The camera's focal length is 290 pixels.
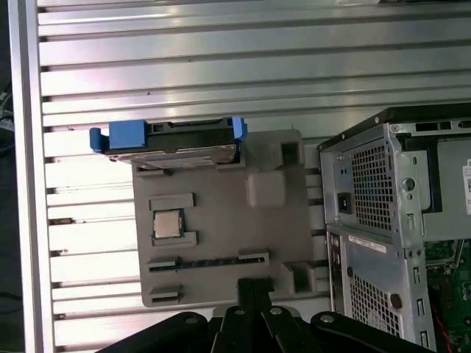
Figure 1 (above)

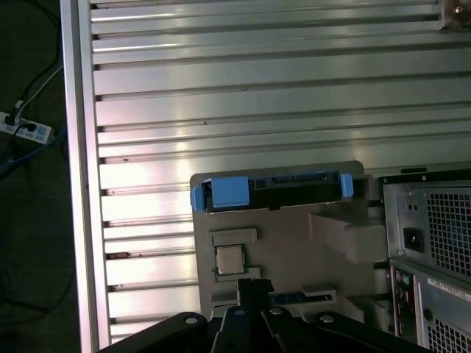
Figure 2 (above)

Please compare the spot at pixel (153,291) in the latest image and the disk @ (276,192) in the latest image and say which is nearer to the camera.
The disk @ (276,192) in the latest image.
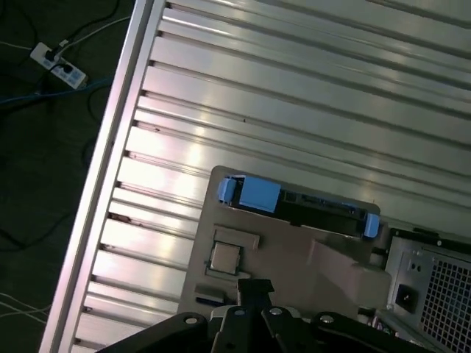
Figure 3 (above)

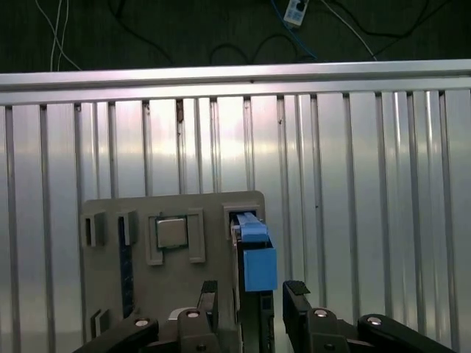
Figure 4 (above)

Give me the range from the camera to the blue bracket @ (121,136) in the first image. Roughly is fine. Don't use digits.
Two hundred sixteen millimetres.
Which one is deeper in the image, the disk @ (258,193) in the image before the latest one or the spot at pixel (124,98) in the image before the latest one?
The spot at pixel (124,98) in the image before the latest one.
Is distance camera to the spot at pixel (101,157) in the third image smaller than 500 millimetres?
Yes.
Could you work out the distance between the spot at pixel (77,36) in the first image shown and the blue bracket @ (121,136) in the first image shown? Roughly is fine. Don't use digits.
Two hundred sixty-two millimetres.
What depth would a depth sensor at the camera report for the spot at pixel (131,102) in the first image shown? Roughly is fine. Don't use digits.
Three hundred seventy-nine millimetres.
